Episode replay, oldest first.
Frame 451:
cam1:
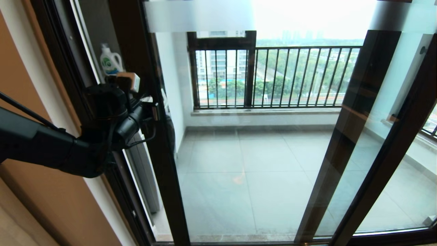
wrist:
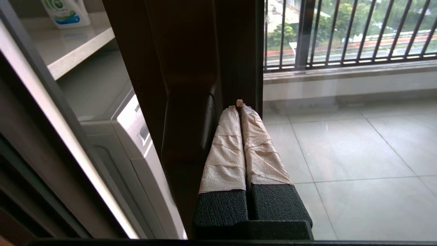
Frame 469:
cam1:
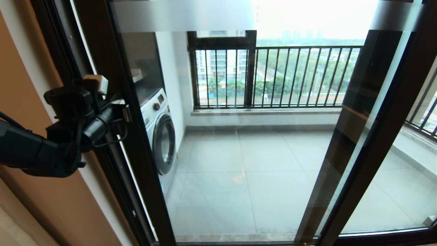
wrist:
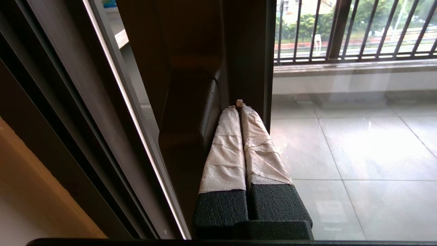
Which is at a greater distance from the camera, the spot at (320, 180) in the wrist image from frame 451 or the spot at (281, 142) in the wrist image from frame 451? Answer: The spot at (281, 142) in the wrist image from frame 451 is more distant.
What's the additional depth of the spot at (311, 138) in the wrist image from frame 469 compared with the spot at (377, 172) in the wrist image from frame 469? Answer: Close to 0.25 m.
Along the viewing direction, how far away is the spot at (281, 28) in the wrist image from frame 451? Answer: Around 1.68 m.
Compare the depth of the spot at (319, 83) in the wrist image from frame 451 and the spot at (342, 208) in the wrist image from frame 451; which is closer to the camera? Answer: The spot at (342, 208) in the wrist image from frame 451 is closer to the camera.
